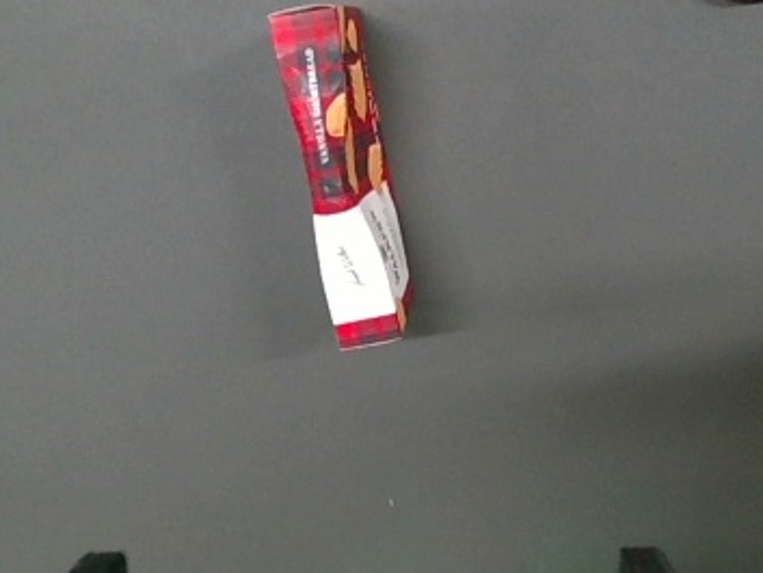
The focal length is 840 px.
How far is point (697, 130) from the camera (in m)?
0.60
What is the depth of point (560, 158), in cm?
60.6
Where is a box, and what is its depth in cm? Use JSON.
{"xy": [320, 42], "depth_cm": 50.5}
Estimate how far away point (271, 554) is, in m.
0.70
